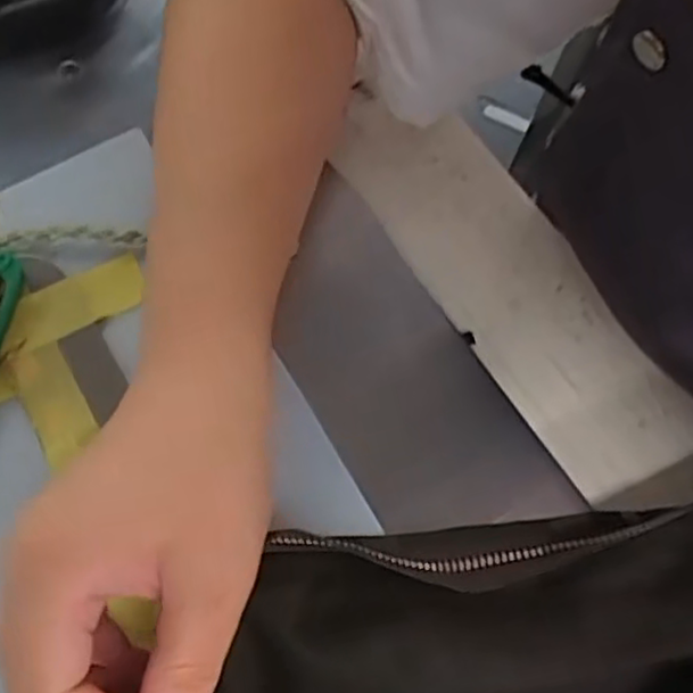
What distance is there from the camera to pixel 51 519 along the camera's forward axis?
19.3cm

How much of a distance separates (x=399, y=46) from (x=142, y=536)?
0.224 m

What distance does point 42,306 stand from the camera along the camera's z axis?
0.996 feet

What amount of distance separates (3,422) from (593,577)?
0.711ft

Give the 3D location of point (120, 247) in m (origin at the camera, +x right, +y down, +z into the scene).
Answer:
(-0.096, -0.040, 0.322)

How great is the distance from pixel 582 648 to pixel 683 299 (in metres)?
0.111

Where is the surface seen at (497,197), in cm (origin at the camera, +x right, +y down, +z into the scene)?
(6.2, -6.2, 37.2)

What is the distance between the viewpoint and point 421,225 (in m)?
0.359

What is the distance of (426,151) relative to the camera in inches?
14.92

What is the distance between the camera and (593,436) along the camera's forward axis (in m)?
0.320

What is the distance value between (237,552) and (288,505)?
7.2 centimetres

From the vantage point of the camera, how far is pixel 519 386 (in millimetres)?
328

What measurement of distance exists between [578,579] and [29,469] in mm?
196

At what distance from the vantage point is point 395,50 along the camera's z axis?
333 mm

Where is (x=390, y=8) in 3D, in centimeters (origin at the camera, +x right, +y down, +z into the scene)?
(1.2, -12.3, 31.8)

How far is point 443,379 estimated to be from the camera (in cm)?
43.0

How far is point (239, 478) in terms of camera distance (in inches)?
8.36

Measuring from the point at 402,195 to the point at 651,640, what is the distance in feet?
0.672
